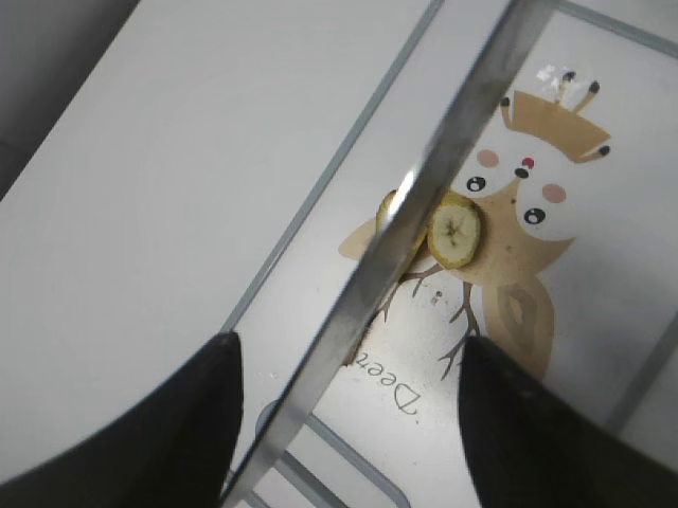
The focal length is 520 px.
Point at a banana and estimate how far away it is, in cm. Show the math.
Position in the image: (452, 237)
Edges: (442, 266), (465, 198)
Span in pixels = √((465 - 442)² + (266 - 198)²) = 72 px
True span ≈ 4.1 cm
Depth = focal length × true span / span in pixels = 520 × 4.1 / 72 = 29.6 cm
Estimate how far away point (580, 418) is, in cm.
8.6
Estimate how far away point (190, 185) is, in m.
0.381
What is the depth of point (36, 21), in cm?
41.8
